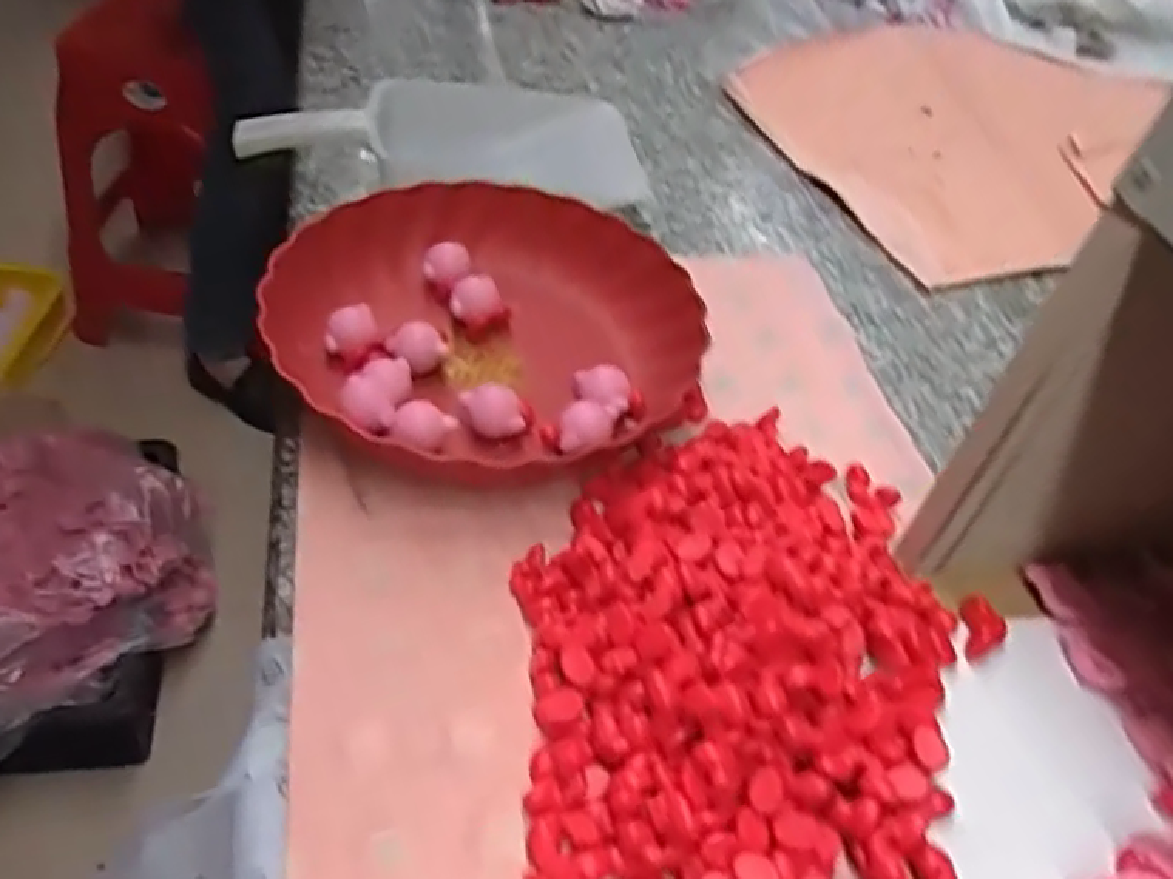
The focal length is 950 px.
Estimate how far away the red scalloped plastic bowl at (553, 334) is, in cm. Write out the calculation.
Endpoints: (257, 331), (708, 331)
Physical span ≈ 25.8 cm
Span in the image = 708 - 257 = 451 px
Distance = focal length × physical span / span in the image = 950 × 25.8 / 451 = 54.3 cm
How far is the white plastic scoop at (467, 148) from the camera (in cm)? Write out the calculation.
Endpoints: (232, 130), (648, 176)
Physical span ≈ 29.6 cm
Span in the image = √((648 - 232)² + (176 - 130)²) = 419 px
Distance = focal length × physical span / span in the image = 950 × 29.6 / 419 = 67.1 cm
